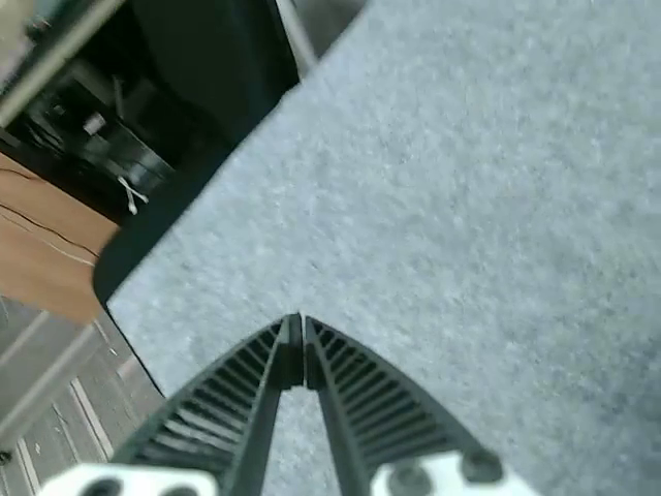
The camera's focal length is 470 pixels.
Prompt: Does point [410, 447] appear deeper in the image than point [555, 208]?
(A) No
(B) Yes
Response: (A) No

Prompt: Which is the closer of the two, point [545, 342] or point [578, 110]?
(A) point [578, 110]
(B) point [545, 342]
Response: (B) point [545, 342]

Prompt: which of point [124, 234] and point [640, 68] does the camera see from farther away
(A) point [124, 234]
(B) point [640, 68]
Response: (A) point [124, 234]

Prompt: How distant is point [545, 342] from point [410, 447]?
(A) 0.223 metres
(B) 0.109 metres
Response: (A) 0.223 metres

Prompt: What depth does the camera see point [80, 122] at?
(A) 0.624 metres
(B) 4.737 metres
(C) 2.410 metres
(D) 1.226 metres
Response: (D) 1.226 metres

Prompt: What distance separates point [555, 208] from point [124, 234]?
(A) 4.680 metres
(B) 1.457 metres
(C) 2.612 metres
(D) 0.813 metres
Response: (D) 0.813 metres

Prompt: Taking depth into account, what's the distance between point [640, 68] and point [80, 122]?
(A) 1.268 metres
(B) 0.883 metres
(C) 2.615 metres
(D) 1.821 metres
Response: (A) 1.268 metres

